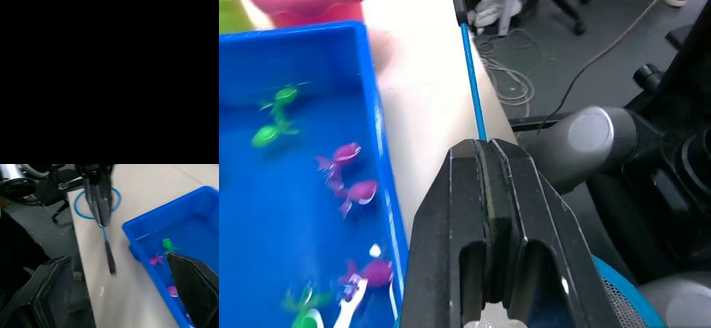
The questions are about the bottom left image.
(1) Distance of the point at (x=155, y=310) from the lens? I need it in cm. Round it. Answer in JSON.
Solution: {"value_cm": 24}
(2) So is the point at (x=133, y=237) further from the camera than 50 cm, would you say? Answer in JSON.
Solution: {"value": false}
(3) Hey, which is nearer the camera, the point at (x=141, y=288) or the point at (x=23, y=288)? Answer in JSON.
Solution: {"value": "point at (x=23, y=288)"}
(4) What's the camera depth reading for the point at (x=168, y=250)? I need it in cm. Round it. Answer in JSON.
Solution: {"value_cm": 29}
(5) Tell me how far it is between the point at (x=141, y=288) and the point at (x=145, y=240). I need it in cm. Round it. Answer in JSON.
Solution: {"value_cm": 11}
